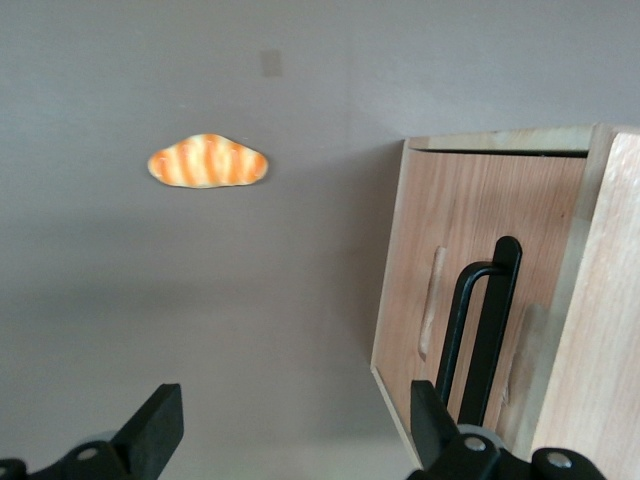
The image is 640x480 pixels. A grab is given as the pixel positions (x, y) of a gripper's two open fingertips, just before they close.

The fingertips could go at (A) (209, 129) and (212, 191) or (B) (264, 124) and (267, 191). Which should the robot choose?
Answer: A

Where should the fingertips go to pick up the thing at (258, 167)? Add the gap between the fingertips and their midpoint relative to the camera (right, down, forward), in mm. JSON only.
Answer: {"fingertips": [[206, 125], [215, 194]], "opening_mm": 83, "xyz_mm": [-137, -104, 472]}

